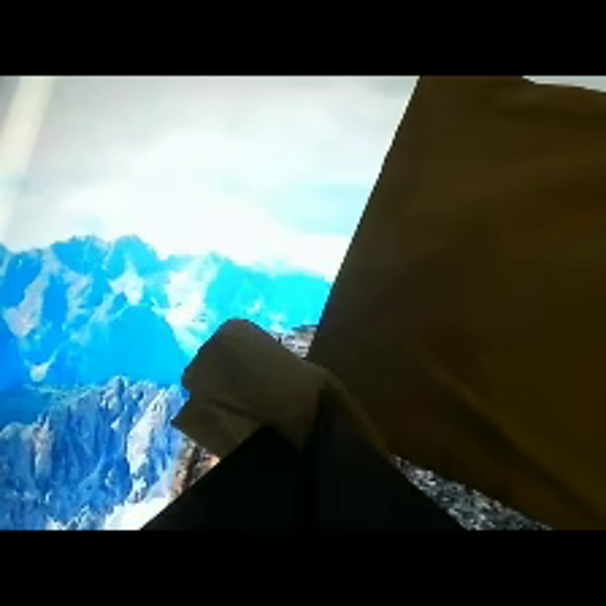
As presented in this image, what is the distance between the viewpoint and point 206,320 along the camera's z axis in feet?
1.412

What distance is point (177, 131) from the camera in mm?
468

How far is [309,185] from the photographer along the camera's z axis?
440mm

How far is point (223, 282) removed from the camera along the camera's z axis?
43.4 cm

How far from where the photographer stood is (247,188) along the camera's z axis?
44.7 centimetres

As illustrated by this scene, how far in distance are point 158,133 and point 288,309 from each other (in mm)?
165

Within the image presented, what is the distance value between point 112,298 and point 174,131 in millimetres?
130

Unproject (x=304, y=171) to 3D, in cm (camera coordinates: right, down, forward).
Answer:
(1.5, -9.8, 44.3)

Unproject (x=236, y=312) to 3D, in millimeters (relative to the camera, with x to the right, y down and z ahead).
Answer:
(-30, -2, 428)

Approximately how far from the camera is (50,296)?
0.451 meters

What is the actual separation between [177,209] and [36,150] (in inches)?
4.92

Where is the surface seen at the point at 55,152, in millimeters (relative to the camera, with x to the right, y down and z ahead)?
(-168, -121, 481)

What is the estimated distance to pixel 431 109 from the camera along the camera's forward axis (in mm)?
432

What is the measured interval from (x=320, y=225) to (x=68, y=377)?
195 mm

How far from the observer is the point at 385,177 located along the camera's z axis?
1.394 ft

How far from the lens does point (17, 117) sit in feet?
1.623

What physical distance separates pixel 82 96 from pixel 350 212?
0.227 m

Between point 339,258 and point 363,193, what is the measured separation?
48 mm
